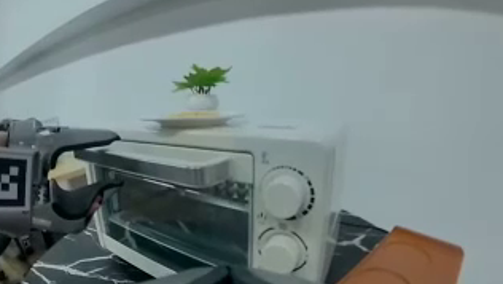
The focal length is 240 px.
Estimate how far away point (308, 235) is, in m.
0.218
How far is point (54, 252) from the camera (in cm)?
43.6
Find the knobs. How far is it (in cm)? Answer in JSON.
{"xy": [285, 192], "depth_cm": 20.9}
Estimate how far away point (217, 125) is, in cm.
27.7
